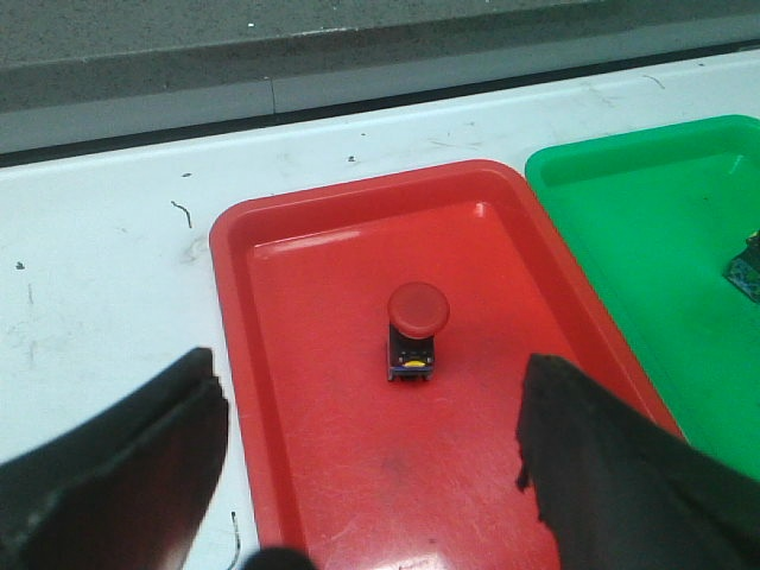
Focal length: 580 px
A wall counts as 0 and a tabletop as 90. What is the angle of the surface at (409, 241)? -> 89°.
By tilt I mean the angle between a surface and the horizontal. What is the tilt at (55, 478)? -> 44°.
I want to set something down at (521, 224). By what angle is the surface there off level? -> 66°.
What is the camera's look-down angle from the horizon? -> 56°.
